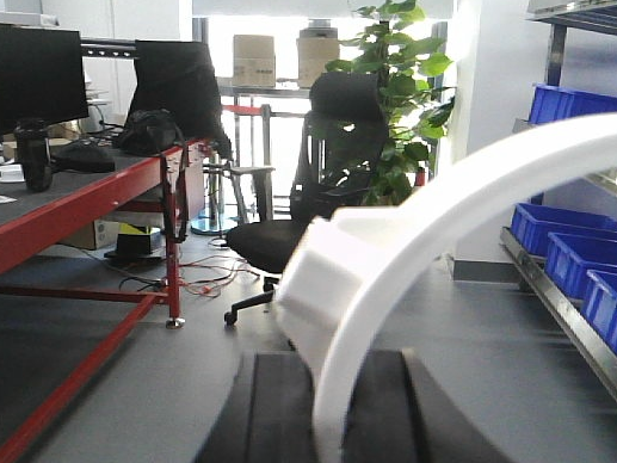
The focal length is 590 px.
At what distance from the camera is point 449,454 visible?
0.252 ft

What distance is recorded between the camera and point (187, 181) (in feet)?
8.598

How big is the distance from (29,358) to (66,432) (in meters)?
0.560

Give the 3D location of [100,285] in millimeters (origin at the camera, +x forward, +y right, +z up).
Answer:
(2930, -1018, -268)

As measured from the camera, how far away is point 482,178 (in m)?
0.085

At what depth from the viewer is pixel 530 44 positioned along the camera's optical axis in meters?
2.667

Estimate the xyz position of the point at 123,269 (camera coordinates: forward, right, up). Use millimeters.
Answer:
(3152, -978, -200)

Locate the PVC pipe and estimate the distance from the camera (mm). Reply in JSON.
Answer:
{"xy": [460, 195], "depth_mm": 86}

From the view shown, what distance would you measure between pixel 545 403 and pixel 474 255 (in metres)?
1.083

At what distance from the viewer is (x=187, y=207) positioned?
2618mm

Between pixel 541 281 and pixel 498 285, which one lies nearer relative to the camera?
pixel 541 281

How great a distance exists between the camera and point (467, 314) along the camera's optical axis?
268.6 centimetres

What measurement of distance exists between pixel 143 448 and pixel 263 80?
7.472 ft

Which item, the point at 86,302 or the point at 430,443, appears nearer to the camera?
the point at 430,443

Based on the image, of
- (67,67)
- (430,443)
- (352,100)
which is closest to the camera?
(430,443)

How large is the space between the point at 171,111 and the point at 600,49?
194.7cm

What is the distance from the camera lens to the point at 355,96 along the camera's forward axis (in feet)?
8.326

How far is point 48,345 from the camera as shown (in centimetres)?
241.7
